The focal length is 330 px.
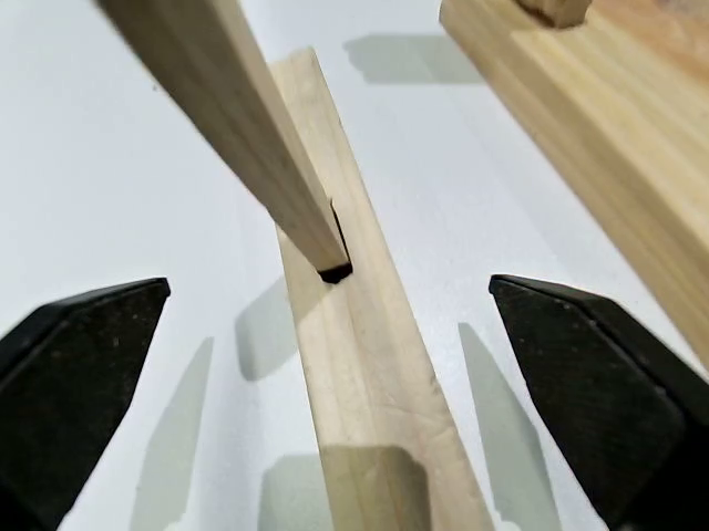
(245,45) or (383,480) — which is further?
(383,480)

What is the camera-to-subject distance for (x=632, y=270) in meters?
0.130

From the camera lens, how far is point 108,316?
0.242 feet

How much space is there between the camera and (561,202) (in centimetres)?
14.6

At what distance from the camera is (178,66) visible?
37 millimetres

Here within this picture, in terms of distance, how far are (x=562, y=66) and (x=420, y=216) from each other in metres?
0.091

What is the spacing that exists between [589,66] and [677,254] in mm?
92

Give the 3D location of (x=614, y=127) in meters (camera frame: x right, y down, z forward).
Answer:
(0.102, -0.059, 0.130)

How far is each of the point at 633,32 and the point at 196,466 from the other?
0.263m

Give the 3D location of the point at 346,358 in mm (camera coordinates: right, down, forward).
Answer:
(-1, 21, 89)

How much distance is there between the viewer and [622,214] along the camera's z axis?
13.0 cm

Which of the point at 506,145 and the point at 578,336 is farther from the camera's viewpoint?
the point at 506,145

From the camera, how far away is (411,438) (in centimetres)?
8.4

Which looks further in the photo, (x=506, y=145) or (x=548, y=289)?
(x=506, y=145)

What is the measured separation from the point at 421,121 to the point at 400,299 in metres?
0.125

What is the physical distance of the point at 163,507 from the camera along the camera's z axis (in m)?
0.107

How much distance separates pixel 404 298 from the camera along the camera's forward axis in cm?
9.3

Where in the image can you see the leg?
(356, 332)
